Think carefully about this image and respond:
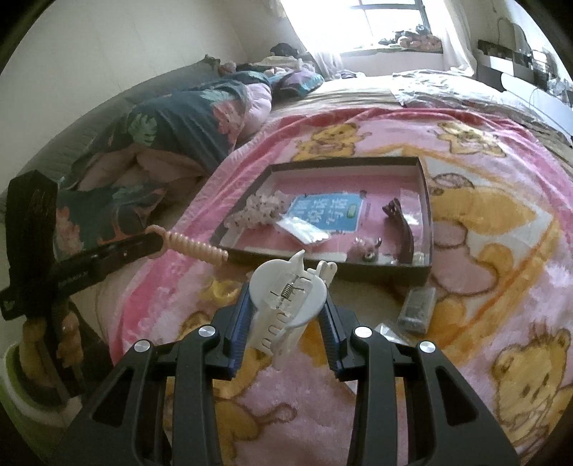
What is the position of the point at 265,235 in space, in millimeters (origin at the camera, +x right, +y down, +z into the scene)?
(-29, 0, 346)

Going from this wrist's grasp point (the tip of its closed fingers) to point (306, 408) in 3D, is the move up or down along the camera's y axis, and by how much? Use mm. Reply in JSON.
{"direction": "down", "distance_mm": 117}

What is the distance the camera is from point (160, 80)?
1.21m

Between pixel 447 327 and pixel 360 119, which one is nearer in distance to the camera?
pixel 447 327

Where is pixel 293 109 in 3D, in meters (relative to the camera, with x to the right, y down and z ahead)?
(0.045, -0.628, 0.964)

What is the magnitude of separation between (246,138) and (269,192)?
1.411 feet

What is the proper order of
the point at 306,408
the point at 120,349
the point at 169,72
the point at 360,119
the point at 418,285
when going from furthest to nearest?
the point at 169,72, the point at 360,119, the point at 120,349, the point at 418,285, the point at 306,408

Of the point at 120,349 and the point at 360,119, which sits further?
the point at 360,119

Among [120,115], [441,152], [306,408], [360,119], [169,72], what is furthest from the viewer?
[169,72]

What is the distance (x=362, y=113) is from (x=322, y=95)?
588 mm

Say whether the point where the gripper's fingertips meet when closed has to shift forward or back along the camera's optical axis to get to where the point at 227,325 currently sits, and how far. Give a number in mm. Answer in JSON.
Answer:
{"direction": "back", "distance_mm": 45}

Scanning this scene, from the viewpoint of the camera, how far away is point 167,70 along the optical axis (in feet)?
4.32

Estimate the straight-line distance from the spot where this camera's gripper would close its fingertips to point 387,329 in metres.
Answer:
0.12

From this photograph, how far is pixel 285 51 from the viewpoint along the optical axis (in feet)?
6.28

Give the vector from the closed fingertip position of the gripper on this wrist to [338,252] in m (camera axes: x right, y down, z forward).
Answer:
(0.068, -0.015, 0.146)

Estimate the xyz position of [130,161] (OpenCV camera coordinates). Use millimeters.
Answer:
(-488, -236, 542)

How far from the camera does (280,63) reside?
176.3 centimetres

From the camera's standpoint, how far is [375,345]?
2.68 inches

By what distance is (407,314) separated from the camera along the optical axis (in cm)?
17.0

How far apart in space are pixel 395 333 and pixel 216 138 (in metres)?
0.60

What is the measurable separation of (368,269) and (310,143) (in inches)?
17.52

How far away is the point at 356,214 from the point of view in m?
0.31

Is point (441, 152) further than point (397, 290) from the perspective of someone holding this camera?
Yes

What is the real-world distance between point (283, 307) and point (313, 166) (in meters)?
0.35

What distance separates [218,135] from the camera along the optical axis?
55.1cm

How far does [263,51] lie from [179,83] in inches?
54.21

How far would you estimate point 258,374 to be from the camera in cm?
18.8
